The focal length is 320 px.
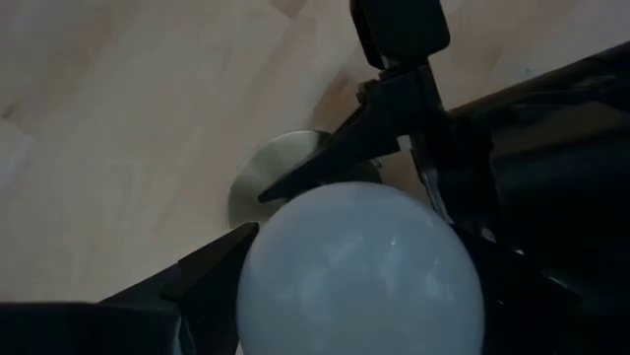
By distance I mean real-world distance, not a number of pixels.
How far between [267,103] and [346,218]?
0.512 feet

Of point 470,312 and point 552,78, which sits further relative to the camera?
point 552,78

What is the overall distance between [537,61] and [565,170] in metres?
0.215

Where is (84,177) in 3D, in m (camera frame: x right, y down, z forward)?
(-0.144, -0.001, 0.195)

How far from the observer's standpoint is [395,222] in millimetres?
71

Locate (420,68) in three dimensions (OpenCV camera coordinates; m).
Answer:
(0.041, -0.043, 0.126)

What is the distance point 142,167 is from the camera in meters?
0.200

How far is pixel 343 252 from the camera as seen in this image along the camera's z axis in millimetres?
67

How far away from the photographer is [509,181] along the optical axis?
84 millimetres

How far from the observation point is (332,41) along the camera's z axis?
216 mm

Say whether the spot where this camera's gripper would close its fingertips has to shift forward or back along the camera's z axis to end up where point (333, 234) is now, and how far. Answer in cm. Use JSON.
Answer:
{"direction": "back", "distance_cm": 4.0}

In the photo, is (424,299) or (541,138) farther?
(541,138)

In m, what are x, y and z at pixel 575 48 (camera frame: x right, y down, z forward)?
(0.202, -0.102, 0.249)

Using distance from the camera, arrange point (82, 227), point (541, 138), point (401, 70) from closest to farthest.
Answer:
point (541, 138), point (401, 70), point (82, 227)

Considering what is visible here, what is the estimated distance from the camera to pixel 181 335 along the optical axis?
0.060 metres

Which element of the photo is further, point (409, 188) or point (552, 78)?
point (409, 188)

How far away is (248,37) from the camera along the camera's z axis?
209 mm

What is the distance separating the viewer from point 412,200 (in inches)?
3.08

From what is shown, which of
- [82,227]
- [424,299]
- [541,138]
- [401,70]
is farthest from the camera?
[82,227]

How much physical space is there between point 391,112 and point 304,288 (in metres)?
0.088

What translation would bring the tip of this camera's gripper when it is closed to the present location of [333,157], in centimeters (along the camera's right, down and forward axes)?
(-0.3, -2.8, 3.8)

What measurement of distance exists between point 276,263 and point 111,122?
183mm

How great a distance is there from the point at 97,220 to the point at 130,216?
0.062ft

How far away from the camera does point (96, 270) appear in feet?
0.633

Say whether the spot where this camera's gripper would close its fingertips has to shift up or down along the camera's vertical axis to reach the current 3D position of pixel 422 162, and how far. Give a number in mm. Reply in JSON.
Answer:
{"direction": "up", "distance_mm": 26}

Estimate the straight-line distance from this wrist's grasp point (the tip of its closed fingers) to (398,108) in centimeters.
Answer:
5.7

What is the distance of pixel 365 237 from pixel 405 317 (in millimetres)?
17
